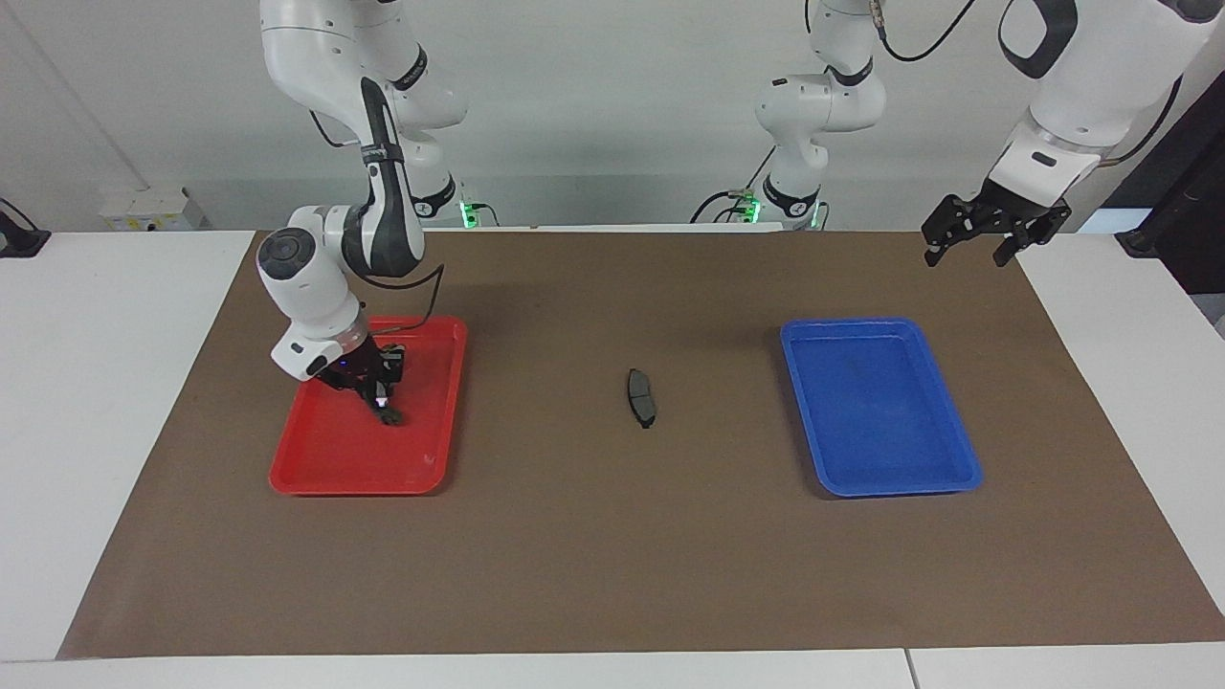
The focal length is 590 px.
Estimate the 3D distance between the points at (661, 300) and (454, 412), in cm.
44.2
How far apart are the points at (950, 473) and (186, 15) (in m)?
1.953
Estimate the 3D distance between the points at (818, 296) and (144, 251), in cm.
134.3
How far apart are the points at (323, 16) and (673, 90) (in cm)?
113.3
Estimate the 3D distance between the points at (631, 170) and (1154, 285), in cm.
134.0
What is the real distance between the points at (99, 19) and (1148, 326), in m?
2.437
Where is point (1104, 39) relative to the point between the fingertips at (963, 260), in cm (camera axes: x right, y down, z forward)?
-3.2, -15.2, -25.6
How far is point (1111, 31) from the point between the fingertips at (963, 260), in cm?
30.6
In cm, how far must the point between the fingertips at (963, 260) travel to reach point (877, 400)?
32.8
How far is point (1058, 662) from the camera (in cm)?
78.8
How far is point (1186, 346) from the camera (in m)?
1.113
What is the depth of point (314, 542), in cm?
85.8
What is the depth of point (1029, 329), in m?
1.110
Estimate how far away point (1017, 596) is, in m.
0.835
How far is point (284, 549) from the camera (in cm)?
85.1
